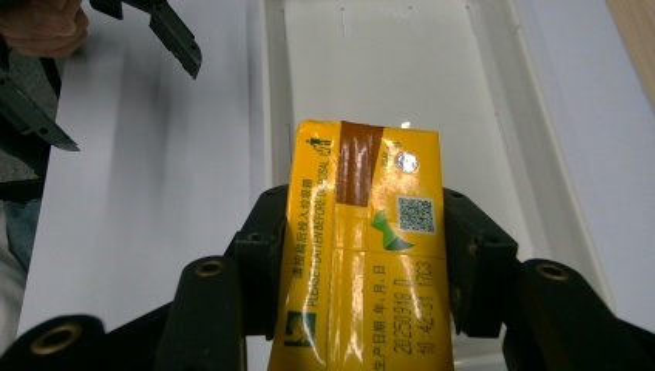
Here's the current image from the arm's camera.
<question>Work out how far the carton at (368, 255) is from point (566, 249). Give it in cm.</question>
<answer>21.5 centimetres</answer>
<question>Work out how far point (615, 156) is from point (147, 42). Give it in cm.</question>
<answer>41.0 centimetres</answer>
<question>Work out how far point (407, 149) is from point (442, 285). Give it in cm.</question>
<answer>3.6 centimetres</answer>
